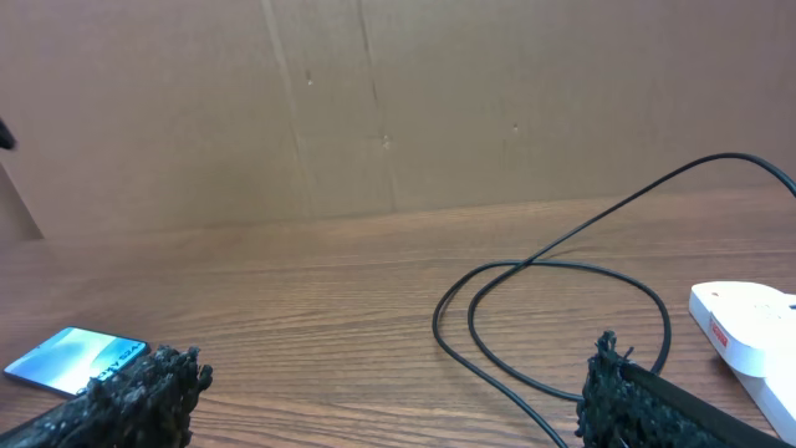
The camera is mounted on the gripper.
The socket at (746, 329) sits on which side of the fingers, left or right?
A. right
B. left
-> A.
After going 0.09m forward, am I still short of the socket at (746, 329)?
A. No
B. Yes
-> B.
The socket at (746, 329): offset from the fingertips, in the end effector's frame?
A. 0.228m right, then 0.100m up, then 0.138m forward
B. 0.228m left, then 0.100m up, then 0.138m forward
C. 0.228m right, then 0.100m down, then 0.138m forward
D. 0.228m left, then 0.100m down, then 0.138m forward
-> C.
